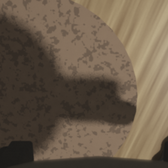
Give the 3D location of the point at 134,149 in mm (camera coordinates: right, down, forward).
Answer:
(29, 37, 130)

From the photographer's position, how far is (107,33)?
0.112 m

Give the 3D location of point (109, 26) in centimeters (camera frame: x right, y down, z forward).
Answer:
(1.3, -2.9, 11.5)

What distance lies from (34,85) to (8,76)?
0.014 meters

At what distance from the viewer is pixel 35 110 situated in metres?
0.125

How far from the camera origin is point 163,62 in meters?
0.117

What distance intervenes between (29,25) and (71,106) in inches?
1.78

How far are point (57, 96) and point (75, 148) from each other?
3.1 centimetres

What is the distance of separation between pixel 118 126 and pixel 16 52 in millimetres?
64

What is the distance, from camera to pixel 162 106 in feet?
0.402

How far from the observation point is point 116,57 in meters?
0.114

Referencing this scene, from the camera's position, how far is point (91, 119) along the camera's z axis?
0.124m

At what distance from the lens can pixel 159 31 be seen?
11.3 centimetres

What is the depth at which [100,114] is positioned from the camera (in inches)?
4.83

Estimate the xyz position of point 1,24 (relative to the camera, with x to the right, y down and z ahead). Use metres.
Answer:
(-0.040, -0.029, 0.116)

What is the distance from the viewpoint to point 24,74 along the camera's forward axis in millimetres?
121
